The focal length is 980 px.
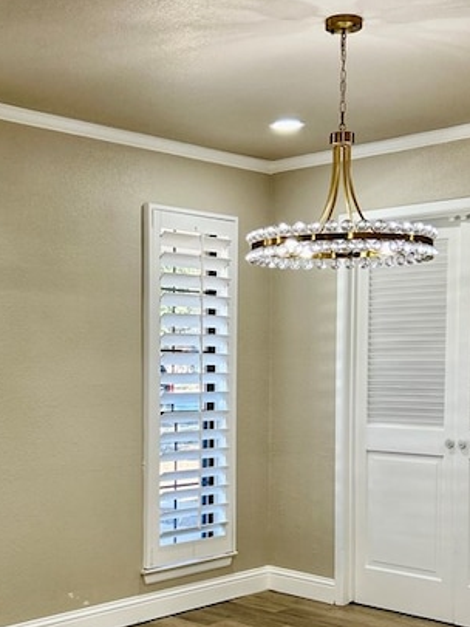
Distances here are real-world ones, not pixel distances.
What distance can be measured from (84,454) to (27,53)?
2.00 metres

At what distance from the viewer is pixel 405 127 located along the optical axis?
518 centimetres

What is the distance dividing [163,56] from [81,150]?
120cm

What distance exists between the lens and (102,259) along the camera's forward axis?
5.04m

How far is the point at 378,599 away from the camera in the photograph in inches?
216

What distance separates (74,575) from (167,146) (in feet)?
7.60

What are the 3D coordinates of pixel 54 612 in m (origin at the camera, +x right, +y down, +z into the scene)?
(-0.90, 1.48, 4.72)

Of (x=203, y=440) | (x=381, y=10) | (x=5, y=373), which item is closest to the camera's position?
(x=381, y=10)

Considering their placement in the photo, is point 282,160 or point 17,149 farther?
point 282,160

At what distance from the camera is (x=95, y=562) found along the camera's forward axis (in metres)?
4.91

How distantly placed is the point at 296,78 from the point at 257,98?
35 centimetres

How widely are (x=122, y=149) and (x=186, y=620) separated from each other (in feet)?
8.33

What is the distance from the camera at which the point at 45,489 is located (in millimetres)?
4700

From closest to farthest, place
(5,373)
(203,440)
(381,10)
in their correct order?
(381,10)
(5,373)
(203,440)

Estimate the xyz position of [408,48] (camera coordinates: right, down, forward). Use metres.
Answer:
(0.65, -0.98, 3.84)

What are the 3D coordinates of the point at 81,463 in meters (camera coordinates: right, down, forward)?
(-0.78, 0.76, 4.87)

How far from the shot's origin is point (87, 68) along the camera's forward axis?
404 centimetres

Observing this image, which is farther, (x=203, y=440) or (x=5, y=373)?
(x=203, y=440)

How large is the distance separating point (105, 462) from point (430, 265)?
79.6 inches

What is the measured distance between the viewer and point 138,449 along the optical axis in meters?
5.15

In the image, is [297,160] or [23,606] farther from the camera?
[297,160]

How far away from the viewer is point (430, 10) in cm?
342

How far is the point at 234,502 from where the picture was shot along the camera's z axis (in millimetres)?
5677
